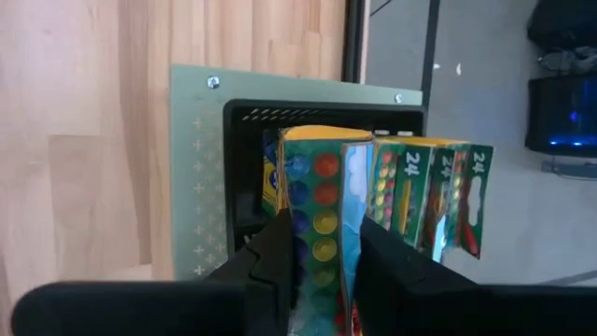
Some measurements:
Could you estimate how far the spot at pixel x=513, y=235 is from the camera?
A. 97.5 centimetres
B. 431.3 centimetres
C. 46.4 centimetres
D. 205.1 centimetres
D
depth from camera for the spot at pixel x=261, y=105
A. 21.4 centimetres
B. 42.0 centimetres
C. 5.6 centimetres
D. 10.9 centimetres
A
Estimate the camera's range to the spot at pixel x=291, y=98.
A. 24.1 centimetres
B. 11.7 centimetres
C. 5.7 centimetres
A
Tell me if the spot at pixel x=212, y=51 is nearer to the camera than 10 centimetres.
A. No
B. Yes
A
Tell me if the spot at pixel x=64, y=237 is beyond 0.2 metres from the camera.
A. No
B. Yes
B
